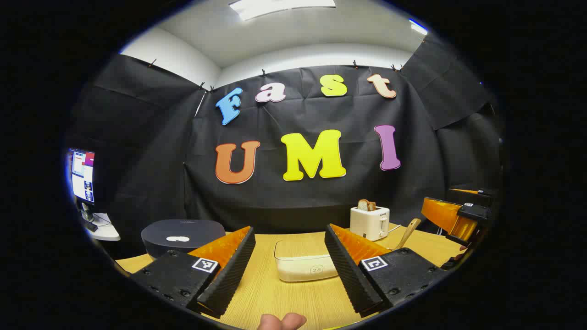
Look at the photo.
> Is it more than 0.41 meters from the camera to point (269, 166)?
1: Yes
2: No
1
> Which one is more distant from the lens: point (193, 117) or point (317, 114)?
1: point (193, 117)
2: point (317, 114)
1
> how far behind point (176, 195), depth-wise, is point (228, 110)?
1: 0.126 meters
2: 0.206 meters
2
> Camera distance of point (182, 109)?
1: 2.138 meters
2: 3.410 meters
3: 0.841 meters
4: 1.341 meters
3
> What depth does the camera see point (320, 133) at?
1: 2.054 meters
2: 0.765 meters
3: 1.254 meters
2
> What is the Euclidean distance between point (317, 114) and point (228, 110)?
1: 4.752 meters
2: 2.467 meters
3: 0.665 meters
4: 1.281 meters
3
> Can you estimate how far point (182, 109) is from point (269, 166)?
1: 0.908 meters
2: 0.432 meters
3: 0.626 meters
1
